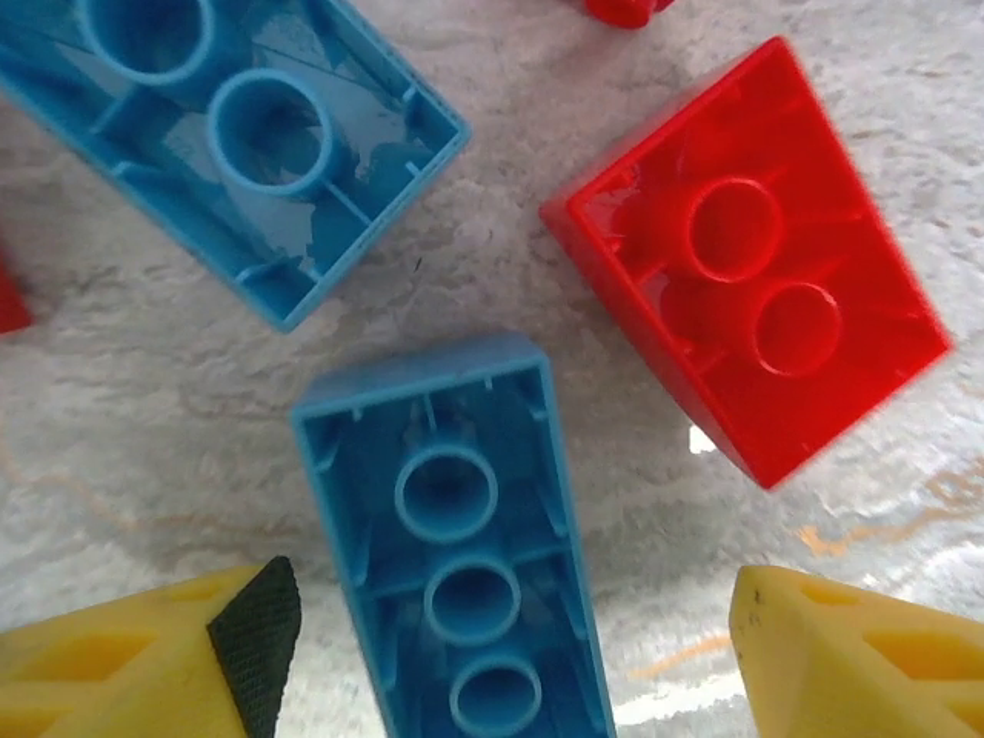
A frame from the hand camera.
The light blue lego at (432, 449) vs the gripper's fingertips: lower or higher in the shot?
higher
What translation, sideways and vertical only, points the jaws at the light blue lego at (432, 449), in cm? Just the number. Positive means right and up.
(-1.0, 3.0)
